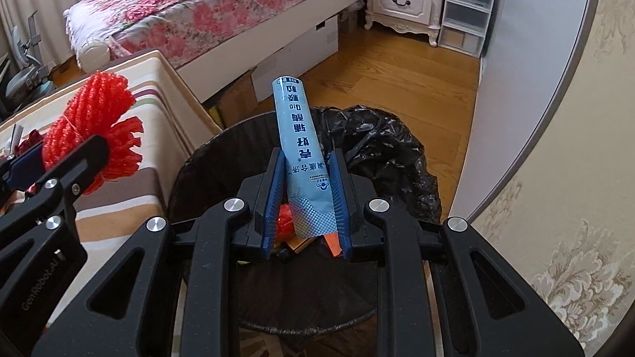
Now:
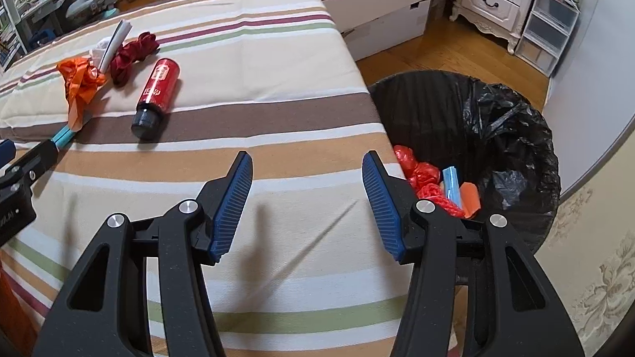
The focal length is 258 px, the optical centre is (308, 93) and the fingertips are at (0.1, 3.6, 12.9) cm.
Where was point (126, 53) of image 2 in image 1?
[21, 152]
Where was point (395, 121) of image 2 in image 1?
[246, 169]
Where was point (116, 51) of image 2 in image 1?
[15, 152]
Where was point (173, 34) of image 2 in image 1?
[52, 128]
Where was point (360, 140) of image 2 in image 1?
[134, 211]
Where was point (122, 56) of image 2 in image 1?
[19, 155]
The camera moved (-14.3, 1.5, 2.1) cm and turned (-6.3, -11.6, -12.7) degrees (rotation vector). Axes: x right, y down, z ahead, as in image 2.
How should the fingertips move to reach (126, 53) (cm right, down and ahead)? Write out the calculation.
Same point in image 1: (21, 152)
Lens distortion: too large to triangulate
Estimated depth ~ 19.9 cm
Right of the camera ~ -17.3 cm
Down from the camera ~ -3.8 cm
Offset = (right, down, depth) - fingertips = (-17.3, -3.8, 19.9) - (0.1, 3.6, 12.9) = (-17.4, -7.4, 7.0) cm
Between the fingers? no
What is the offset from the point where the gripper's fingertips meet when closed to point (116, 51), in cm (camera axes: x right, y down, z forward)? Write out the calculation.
Same point in image 1: (15, 152)
Lens distortion: too large to triangulate
Estimated depth ~ 21.0 cm
Right of the camera ~ -19.8 cm
Down from the camera ~ -4.3 cm
Offset = (right, down, depth) - fingertips = (-19.8, -4.3, 21.0) - (0.1, 3.6, 12.9) = (-19.9, -7.9, 8.1) cm
Between the fingers? no
